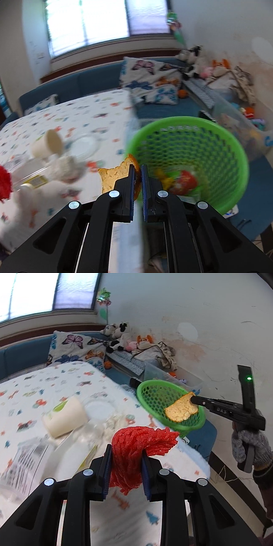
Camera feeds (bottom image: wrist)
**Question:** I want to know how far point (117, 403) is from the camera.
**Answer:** approximately 37.6cm

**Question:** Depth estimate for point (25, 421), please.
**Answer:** approximately 23.7cm

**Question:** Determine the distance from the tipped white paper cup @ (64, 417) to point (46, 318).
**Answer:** approximately 190.1cm

